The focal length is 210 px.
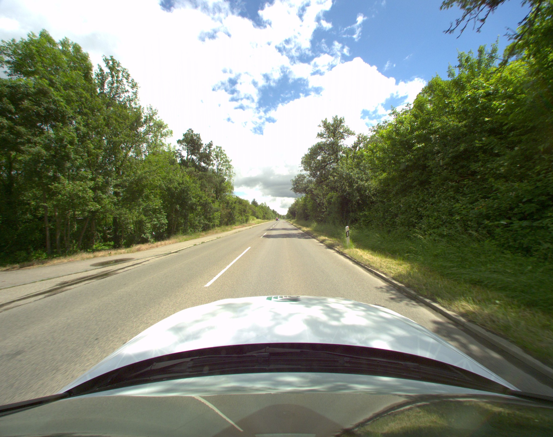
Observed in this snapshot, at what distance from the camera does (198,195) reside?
20345 mm

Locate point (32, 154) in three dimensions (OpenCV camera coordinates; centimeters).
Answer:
(-1116, -279, 932)

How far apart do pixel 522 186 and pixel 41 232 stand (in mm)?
22865

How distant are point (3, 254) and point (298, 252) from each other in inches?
632

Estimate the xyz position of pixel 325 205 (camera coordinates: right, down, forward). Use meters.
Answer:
(6.56, -1.67, 30.39)

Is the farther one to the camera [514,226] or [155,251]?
[155,251]

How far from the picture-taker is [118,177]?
12402 mm

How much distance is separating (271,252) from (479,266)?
672 centimetres

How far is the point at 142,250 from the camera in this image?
1245cm

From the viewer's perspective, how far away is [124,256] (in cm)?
1017

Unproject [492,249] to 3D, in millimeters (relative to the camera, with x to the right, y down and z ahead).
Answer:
(5751, 874, 5604)

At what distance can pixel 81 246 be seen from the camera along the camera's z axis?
1432 centimetres

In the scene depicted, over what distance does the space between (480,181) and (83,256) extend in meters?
17.4

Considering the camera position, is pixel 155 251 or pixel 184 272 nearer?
pixel 184 272

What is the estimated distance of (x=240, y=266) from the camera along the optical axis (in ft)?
22.0

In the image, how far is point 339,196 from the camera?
1783cm

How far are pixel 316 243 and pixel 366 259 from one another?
555 cm

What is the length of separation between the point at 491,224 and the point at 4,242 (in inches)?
985

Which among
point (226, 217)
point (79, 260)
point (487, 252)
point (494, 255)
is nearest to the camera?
point (494, 255)

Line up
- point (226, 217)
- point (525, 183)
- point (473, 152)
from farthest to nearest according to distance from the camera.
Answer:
point (226, 217) → point (473, 152) → point (525, 183)

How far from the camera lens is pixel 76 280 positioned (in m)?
6.07

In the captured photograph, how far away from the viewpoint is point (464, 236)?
669 centimetres

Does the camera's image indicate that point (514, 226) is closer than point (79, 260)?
Yes
